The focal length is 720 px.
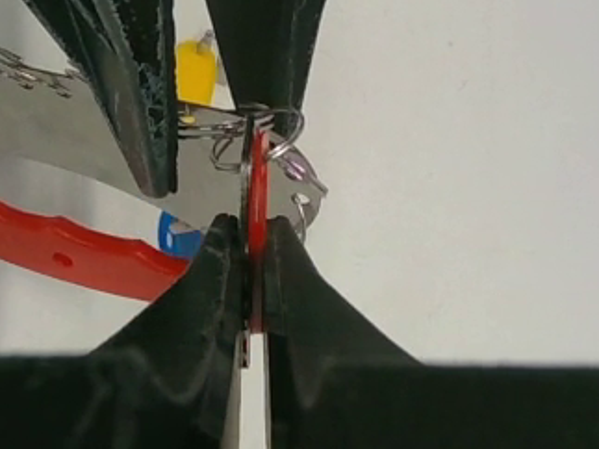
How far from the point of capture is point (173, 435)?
0.149 ft

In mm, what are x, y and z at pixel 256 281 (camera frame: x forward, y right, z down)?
(108, -6, 8)

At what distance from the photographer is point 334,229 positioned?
367mm

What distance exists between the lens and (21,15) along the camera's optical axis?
25.2cm

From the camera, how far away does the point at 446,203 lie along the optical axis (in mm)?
439

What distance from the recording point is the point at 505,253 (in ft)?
1.588

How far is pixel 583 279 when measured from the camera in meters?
0.560

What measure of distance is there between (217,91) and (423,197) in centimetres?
15.7

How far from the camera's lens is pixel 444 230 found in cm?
43.5

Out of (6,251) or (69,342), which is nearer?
(6,251)

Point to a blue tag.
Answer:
[169,236]

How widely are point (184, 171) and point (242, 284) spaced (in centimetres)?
5.8

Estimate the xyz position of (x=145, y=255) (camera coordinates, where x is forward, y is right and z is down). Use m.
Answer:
(0.187, -0.040, 0.008)

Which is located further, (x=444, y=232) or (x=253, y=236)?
(x=444, y=232)

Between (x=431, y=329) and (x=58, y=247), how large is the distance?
0.268m

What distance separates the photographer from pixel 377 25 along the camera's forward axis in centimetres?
40.3

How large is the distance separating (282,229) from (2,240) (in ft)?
0.345

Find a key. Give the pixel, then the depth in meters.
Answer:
(256, 193), 0.130 meters

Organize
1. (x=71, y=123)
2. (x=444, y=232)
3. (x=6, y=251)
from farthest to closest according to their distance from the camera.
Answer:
(x=444, y=232), (x=6, y=251), (x=71, y=123)
